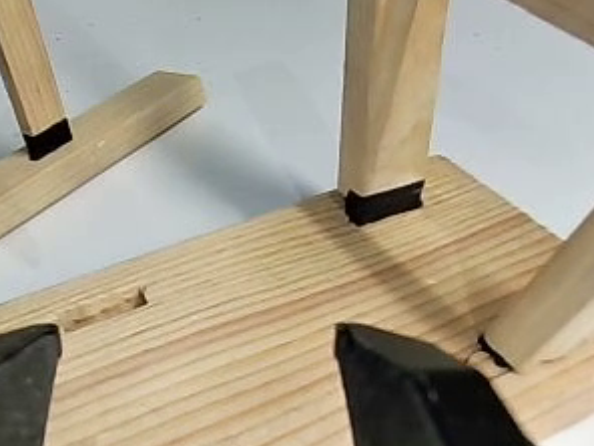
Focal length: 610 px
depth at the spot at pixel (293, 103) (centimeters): 40
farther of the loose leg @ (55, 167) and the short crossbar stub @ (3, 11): loose leg
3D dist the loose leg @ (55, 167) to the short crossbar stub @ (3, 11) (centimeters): 8
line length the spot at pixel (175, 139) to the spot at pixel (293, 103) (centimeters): 8
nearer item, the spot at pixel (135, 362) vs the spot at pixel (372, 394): spot at pixel (372, 394)
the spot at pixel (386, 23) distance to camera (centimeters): 23
